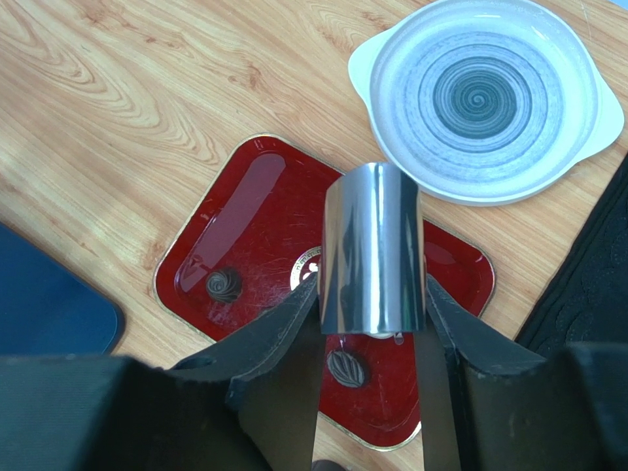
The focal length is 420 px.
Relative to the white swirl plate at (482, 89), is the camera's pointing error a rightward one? no
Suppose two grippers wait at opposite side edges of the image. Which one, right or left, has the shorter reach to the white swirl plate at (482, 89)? right
